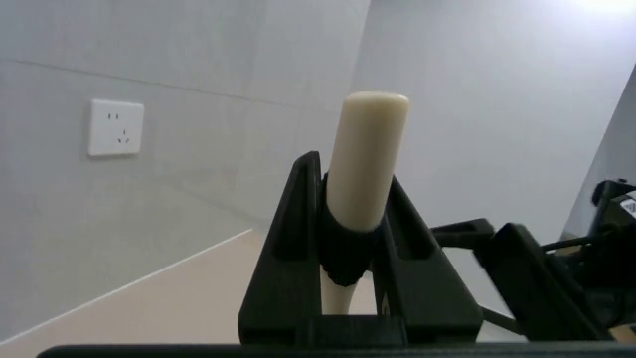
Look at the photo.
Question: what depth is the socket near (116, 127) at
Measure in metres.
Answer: 0.528

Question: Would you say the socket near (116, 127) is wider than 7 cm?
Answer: yes

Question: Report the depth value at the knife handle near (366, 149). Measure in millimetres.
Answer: 68

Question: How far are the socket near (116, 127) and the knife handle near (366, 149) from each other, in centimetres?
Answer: 57.7

